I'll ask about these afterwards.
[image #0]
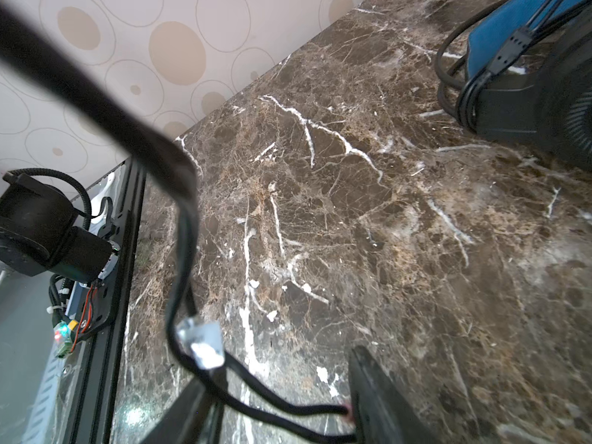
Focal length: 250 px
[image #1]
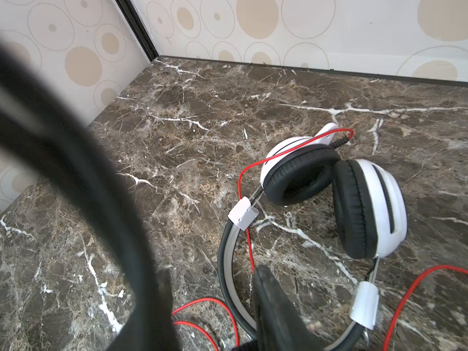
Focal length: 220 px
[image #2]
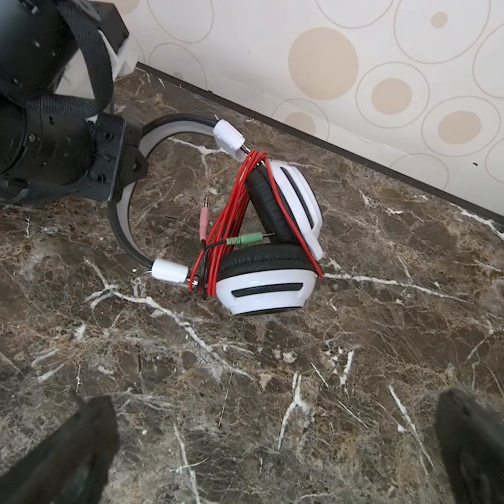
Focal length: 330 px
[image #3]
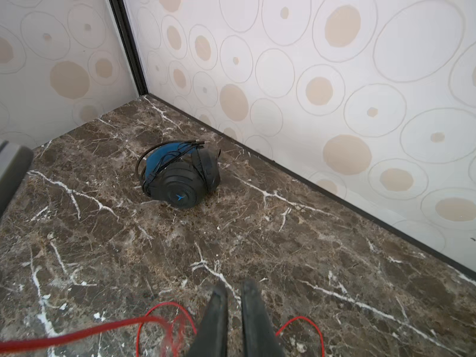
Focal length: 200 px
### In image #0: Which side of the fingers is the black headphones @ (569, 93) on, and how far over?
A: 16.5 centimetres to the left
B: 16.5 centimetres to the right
B: 16.5 centimetres to the right

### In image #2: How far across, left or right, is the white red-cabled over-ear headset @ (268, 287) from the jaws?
0.7 centimetres to the left

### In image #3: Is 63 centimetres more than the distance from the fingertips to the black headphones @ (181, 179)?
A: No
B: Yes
B: Yes

